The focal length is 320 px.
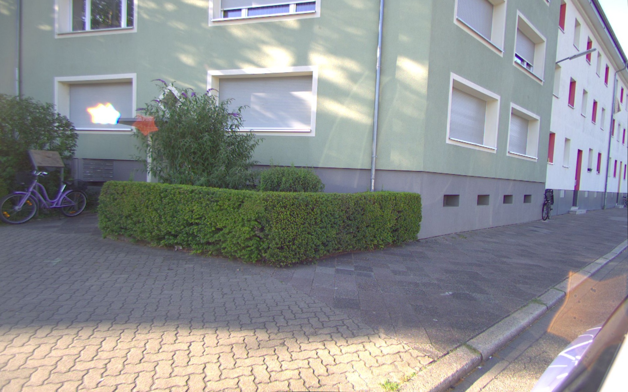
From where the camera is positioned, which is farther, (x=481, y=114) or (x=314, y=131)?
(x=481, y=114)

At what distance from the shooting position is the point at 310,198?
5.09 meters

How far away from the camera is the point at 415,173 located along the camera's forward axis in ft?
25.3

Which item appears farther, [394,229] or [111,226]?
[394,229]

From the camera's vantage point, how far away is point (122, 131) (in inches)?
387

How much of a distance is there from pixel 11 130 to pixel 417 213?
964 centimetres

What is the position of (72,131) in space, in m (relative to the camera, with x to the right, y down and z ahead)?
(-7.56, -1.88, 10.32)

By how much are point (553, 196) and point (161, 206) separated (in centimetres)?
1618

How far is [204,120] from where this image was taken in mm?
6209

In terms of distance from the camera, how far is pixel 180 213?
5.20m

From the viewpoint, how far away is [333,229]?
5.39 metres

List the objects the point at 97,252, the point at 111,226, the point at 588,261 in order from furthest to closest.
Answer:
the point at 588,261 → the point at 111,226 → the point at 97,252

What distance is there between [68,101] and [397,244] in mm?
11280

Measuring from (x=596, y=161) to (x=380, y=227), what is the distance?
22421mm

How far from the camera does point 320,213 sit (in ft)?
17.1

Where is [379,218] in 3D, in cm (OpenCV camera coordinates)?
(134, 48, 629)

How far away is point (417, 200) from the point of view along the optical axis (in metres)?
7.16

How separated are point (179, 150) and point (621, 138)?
34.5 meters

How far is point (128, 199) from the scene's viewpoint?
216 inches

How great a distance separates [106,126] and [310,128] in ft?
22.7

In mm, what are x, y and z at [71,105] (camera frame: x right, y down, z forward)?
(-7898, -2773, 10743)

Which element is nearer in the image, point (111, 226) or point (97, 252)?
point (97, 252)

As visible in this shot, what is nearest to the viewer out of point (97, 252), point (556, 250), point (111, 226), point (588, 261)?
point (97, 252)
